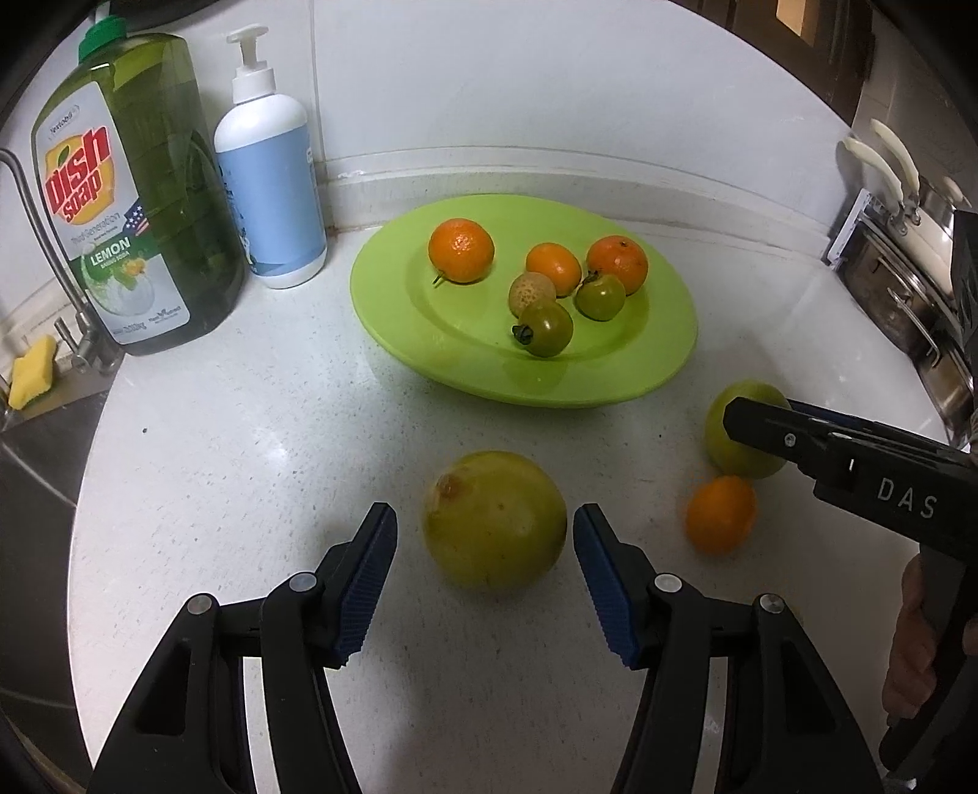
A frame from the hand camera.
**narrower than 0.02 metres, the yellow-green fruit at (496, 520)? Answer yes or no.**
no

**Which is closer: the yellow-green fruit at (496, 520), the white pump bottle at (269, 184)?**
yellow-green fruit

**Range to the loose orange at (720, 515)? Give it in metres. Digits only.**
0.127

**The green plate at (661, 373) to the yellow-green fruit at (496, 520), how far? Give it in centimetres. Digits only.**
12.6

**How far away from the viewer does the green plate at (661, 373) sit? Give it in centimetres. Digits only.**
17.8

